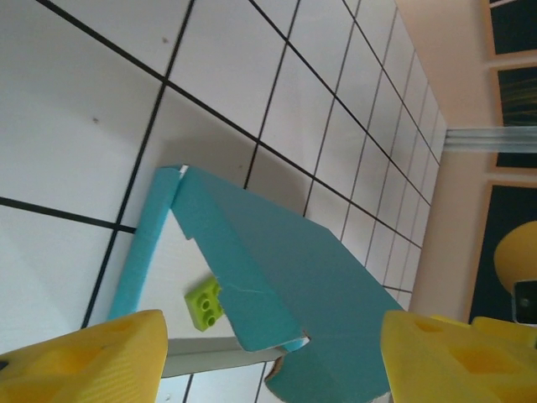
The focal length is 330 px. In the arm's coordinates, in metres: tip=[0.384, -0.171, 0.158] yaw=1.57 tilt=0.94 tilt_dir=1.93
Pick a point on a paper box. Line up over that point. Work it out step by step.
Paper box: at (295, 289)
Spot straight below the gripper: (63, 237)
Gap right in the image ~ 0.059 m
Gap up in the image ~ -0.020 m
Image right, in the arm's axes = (cos(yaw), sin(yaw)) = (cos(1.57), sin(1.57)) = (0.001, 1.000)
Image up, in the arm's axes = (-sin(yaw), cos(yaw)) = (-1.000, 0.001)
Move = gap right * image right + gap up * image up = 0.059 * (0.001, 1.000) + (-0.020) * (-1.000, 0.001) = (0.020, 0.059) m
New position = tip + move = (0.384, -0.171) + (0.020, 0.059) = (0.404, -0.112) m
Distance to move = sqrt(0.020**2 + 0.059**2) = 0.062 m
Lined up to begin with (within 0.02 m)? 0.062 >= 0.02, so no
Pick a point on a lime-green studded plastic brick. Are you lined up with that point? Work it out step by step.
Lime-green studded plastic brick: at (205, 310)
Spot straight below the gripper: (63, 237)
Gap right in the image ~ 0.086 m
Gap up in the image ~ -0.075 m
Image right, in the arm's axes = (cos(yaw), sin(yaw)) = (cos(1.57), sin(1.57)) = (0.001, 1.000)
Image up, in the arm's axes = (-sin(yaw), cos(yaw)) = (-1.000, 0.001)
Move = gap right * image right + gap up * image up = 0.086 * (0.001, 1.000) + (-0.075) * (-1.000, 0.001) = (0.075, 0.086) m
New position = tip + move = (0.384, -0.171) + (0.075, 0.086) = (0.459, -0.085) m
Distance to move = sqrt(0.075**2 + 0.086**2) = 0.114 m
Lined up (within 0.02 m)? 0.114 >= 0.02, so no
